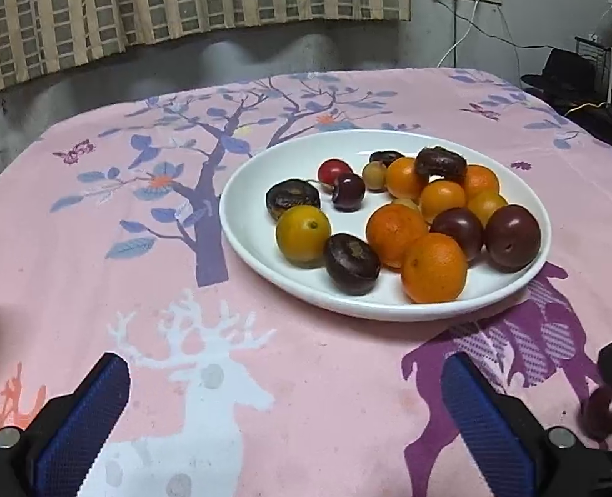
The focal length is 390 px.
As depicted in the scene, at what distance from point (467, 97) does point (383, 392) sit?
570mm

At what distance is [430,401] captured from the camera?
18.3 cm

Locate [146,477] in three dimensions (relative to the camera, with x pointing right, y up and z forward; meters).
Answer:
(-0.075, -0.110, 0.149)

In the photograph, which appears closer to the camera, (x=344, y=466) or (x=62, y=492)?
(x=62, y=492)

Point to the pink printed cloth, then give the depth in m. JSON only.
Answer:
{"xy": [227, 402], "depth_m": 0.186}

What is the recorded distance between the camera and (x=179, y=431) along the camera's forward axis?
17.1 centimetres

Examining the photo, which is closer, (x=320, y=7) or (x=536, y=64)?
(x=320, y=7)

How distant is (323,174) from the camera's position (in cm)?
32.5

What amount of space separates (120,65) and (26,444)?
114.1 centimetres

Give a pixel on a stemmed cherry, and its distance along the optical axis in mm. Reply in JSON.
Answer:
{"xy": [347, 191], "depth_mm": 303}

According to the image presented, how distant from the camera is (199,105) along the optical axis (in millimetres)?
562

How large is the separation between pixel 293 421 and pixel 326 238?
0.113 meters

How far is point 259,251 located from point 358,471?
0.521ft

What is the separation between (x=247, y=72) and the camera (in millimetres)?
1036

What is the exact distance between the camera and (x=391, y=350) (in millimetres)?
208

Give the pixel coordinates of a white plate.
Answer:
[246, 227]

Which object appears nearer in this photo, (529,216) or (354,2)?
(529,216)

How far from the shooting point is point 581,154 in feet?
1.310

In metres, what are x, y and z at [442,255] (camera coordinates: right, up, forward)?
(0.074, -0.004, 0.200)

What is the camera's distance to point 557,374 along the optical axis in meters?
0.185

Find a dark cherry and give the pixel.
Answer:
(602, 412)
